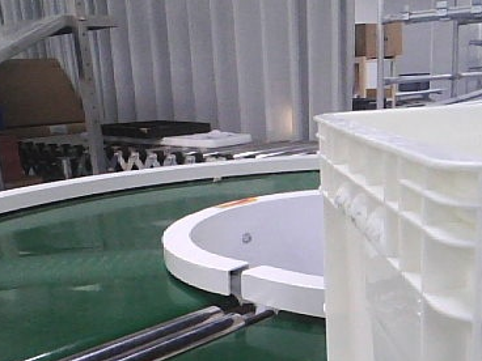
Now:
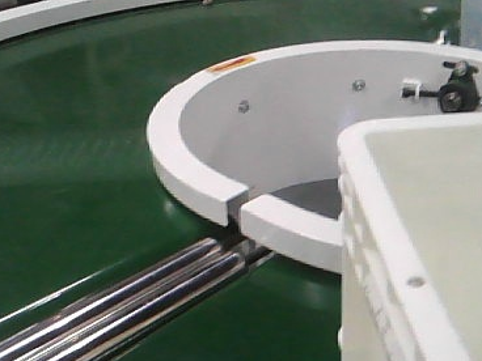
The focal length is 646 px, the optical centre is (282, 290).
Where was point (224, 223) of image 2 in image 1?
[226, 292]
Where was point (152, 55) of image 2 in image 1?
[166, 210]
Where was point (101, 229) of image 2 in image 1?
[116, 304]
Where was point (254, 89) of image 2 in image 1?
[256, 224]
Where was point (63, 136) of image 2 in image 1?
[85, 255]
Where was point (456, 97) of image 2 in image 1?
hidden
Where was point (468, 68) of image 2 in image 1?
hidden
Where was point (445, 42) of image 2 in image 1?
hidden
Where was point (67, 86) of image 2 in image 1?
[91, 228]
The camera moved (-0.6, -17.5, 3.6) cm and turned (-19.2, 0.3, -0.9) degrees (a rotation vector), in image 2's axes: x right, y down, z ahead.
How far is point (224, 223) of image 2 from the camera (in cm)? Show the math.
Match in image 1: (226, 292)
Lens distortion: small
Without the rotation = (226, 292) rotated by (19.2, -0.3, 0.9) degrees = (221, 66)
Shift in y = 66 - 223 = -157 px
Pixels from centre = 66 - 290 = -224 px
Depth = (focal length * move down - pixels from centre * move ahead) / shift = (646 * (-17.5) - (-224) * 3.6) / (-157) = (-11305 - (-806.4)) / (-157) = -10498.6 / (-157) = 66.9 cm
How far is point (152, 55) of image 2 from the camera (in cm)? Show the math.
Match in image 1: (166, 210)
Lens distortion: small
Without the rotation = (166, 210) rotated by (19.2, -0.3, 0.9) degrees = (153, -31)
Shift in y = -31 - 55 = -86 px
Pixels from centre = -31 - 290 = -321 px
Depth = (focal length * move down - pixels from centre * move ahead) / shift = (646 * (-17.5) - (-321) * 3.6) / (-86) = (-11305 - (-1155.6)) / (-86) = -10149.4 / (-86) = 118.0 cm
